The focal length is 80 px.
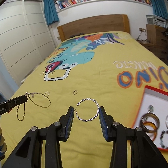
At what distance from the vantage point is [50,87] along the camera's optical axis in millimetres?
440

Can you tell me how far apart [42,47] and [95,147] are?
182.1cm

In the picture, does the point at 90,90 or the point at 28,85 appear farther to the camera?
the point at 28,85

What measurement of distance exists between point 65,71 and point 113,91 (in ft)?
1.116

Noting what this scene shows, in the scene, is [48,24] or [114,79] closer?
[114,79]

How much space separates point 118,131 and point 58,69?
1.949 feet

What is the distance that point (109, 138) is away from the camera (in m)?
0.059

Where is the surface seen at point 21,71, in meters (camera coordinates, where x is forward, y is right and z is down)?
(0.975, -0.992, -0.213)

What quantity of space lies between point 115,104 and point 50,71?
546 mm

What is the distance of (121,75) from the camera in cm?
35.5

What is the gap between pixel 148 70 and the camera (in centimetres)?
32.5

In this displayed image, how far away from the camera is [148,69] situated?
333 mm

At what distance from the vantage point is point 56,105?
325 millimetres

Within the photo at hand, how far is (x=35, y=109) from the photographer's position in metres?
0.339

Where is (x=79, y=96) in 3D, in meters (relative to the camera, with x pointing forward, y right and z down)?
(0.328, -0.020, 0.052)

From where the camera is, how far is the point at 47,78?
0.534 m

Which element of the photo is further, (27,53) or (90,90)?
(27,53)
